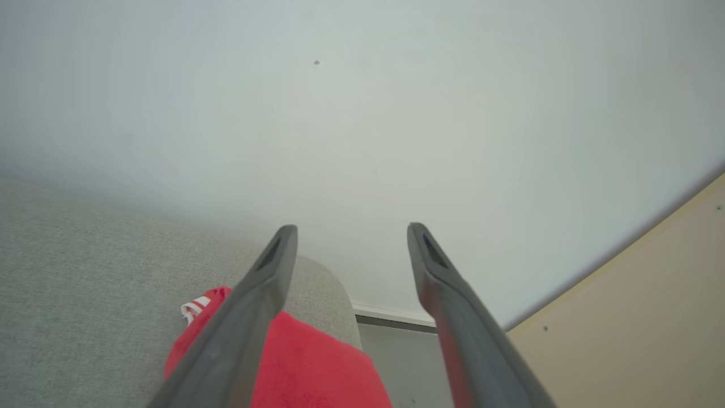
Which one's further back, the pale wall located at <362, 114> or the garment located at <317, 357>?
The pale wall.
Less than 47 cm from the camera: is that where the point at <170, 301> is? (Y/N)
Y.
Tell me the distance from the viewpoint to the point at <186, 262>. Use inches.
Approx. 10.9 in.
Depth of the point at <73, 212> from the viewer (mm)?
Approx. 252 mm.
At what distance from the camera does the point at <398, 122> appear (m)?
Approx. 0.414 m.
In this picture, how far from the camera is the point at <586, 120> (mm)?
Approx. 443 mm.
